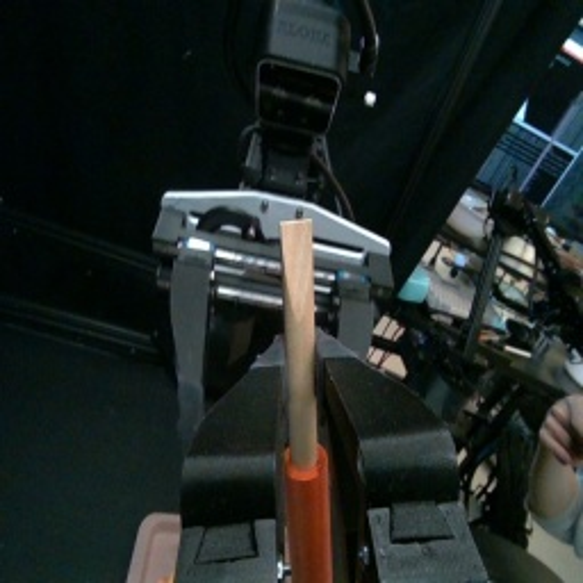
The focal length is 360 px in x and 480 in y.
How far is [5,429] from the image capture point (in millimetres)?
414

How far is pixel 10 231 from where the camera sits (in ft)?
1.898

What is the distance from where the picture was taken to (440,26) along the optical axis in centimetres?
54.8

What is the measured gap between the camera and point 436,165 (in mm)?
660

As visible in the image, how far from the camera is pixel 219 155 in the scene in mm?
601

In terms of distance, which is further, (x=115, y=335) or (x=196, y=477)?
(x=115, y=335)

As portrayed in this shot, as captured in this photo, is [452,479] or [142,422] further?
[142,422]

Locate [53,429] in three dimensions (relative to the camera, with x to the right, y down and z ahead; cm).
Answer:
(-29.6, 12.6, 43.7)

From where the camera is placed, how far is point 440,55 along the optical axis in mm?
566

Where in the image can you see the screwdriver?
(297,342)

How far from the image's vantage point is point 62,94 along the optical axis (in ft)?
1.765

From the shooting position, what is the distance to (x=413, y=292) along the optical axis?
90.2cm

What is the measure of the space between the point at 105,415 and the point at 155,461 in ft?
0.272

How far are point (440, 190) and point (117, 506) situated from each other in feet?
2.097

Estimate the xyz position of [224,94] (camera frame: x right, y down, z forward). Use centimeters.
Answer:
(-10.8, -23.6, 55.9)

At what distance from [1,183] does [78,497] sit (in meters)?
0.430

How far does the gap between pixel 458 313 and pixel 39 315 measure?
3.070 feet
